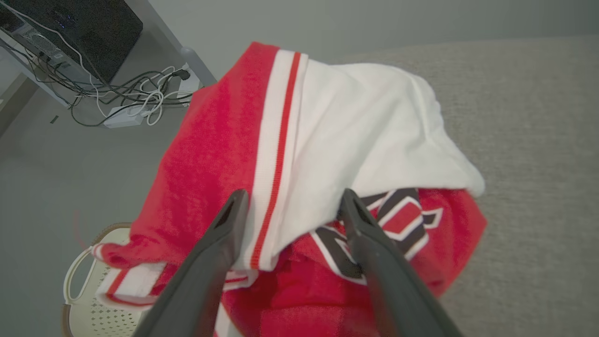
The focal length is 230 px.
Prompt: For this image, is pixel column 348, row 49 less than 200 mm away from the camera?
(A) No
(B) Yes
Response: (A) No

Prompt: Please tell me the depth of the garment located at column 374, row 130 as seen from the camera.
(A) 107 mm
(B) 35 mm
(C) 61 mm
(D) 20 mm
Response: (A) 107 mm

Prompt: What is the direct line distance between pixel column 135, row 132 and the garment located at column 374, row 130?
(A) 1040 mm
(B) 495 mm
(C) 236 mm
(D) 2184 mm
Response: (A) 1040 mm

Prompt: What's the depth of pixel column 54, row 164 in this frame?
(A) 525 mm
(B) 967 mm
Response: (B) 967 mm

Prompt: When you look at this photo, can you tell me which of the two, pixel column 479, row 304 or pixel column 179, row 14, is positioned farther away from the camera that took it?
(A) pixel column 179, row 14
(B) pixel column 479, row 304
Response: (A) pixel column 179, row 14

